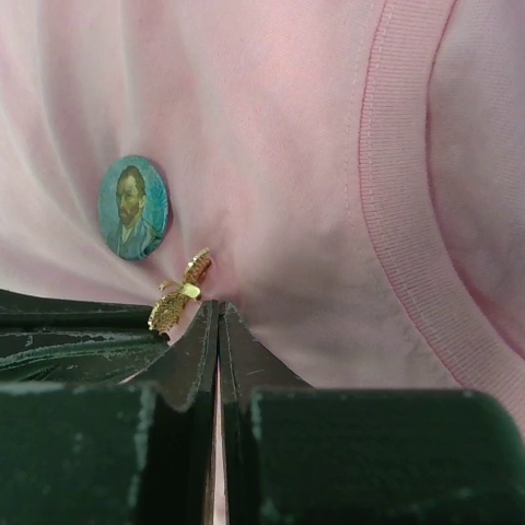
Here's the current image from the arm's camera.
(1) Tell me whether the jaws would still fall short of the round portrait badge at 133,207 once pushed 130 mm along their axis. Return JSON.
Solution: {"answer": false}
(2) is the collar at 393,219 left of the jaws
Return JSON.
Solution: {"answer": false}
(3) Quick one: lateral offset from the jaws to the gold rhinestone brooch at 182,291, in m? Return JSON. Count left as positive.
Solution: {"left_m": 0.013}
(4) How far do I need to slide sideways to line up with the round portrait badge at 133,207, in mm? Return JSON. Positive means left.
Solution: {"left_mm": 36}
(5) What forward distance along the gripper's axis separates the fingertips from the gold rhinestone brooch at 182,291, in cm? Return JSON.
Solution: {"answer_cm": 0.7}
